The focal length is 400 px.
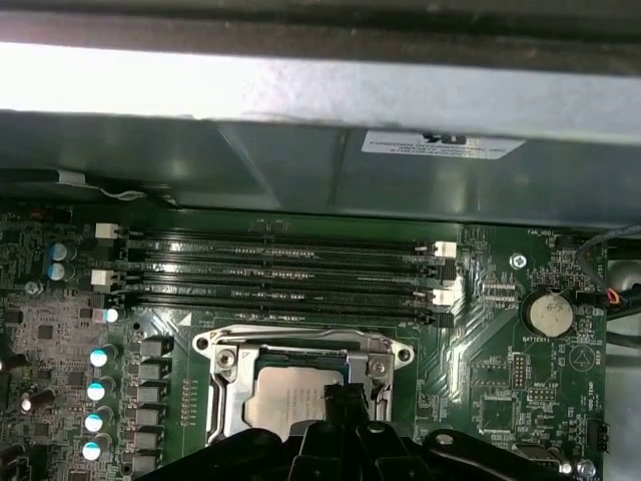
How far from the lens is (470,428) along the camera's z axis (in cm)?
18.4

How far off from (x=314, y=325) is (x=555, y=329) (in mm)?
110

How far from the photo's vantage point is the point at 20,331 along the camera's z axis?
0.185 metres

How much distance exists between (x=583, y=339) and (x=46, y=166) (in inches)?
9.32

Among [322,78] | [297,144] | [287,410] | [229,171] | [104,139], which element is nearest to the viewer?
[322,78]

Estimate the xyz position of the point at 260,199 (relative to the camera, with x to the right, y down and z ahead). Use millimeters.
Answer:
(-24, -19, 165)

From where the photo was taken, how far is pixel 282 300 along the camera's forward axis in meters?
0.185

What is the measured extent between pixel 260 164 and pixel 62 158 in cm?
7.2

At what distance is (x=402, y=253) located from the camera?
184 millimetres

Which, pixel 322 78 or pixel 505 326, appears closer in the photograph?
pixel 322 78

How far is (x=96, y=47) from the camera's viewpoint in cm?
3.9

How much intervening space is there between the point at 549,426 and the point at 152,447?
183 millimetres

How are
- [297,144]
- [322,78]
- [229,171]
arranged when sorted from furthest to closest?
[229,171]
[297,144]
[322,78]

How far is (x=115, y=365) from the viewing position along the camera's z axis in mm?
184

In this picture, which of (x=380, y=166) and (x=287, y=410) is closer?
(x=380, y=166)

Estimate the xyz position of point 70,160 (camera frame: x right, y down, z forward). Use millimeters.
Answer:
(-81, -27, 129)

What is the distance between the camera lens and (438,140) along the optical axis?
7.6cm

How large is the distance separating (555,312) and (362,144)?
14.9 cm

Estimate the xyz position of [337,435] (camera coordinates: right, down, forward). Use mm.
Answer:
(5, 53, 109)

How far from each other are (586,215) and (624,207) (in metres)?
0.020

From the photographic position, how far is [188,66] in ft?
0.127

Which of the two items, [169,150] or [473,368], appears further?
[473,368]

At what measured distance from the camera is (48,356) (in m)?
0.185
